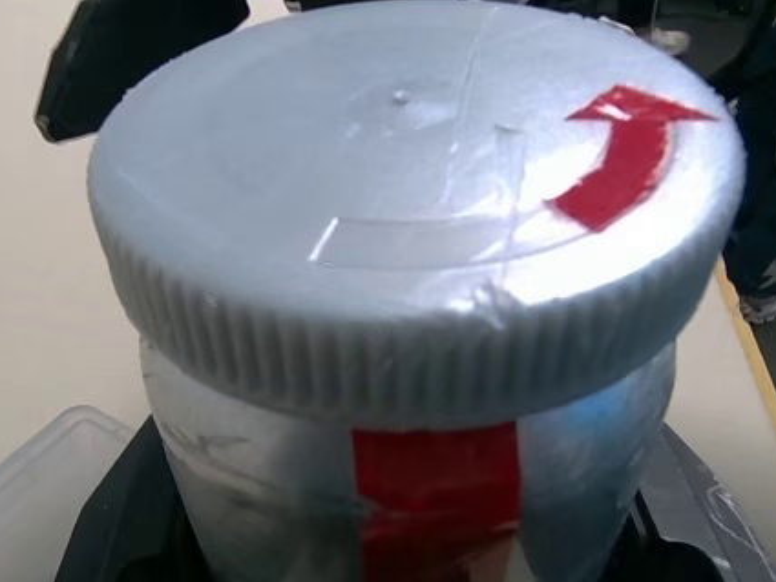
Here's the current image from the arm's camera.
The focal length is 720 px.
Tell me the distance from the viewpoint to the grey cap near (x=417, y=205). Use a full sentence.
As far as I can tell, the grey cap near (x=417, y=205) is 2.4 inches from the camera.

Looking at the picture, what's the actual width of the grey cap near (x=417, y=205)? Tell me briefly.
The width of the grey cap near (x=417, y=205) is 2.2 inches.

